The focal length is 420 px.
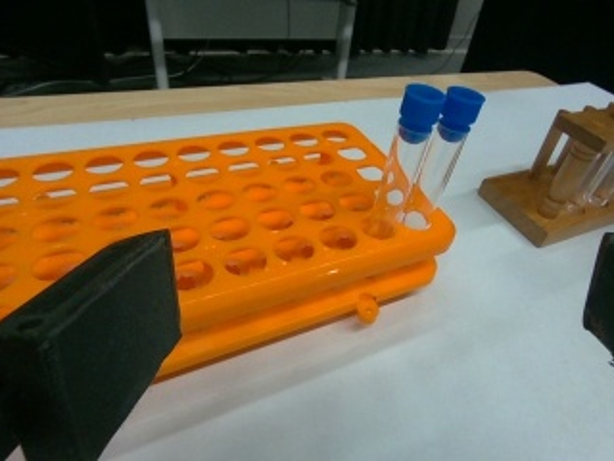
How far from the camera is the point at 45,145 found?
314 millimetres

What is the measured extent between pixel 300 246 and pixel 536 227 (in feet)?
0.600

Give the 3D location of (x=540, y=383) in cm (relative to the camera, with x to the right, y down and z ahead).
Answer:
(11.8, 7.7, 20.0)

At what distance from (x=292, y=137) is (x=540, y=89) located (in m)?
0.424

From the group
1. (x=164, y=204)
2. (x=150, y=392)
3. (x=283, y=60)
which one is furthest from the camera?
(x=283, y=60)

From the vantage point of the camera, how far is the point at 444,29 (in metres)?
2.458

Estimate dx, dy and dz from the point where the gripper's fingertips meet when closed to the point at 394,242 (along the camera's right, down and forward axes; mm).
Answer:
(23, -2, 85)

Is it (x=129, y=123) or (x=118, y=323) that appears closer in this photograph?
(x=118, y=323)

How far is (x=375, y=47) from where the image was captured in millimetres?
2366

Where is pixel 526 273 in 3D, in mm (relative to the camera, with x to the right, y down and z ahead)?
(143, 28, 259)

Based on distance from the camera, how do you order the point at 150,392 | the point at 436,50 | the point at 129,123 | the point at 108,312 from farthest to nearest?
the point at 436,50
the point at 129,123
the point at 150,392
the point at 108,312

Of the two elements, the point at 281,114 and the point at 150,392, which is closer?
the point at 150,392

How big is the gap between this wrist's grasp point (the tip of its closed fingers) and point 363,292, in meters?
0.098

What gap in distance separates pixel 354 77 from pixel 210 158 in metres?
2.057

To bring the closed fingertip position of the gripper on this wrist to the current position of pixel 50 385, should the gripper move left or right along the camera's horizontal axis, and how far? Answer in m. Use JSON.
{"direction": "left", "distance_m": 0.052}

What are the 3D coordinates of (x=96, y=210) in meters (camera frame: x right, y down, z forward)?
(-0.095, -0.009, 0.197)

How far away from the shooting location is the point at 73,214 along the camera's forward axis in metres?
0.194

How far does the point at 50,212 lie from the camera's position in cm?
19.4

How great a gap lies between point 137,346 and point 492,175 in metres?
0.340

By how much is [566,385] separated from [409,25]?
8.308 feet

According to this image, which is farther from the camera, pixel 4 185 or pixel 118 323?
pixel 4 185

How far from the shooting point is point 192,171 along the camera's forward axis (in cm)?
22.8

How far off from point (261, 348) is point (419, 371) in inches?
3.06

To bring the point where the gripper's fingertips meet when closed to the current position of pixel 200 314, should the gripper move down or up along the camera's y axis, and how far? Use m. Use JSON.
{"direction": "down", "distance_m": 0.025}

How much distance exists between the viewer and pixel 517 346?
216 millimetres

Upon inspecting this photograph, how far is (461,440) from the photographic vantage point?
0.176 metres

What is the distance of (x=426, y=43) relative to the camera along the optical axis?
8.098 ft
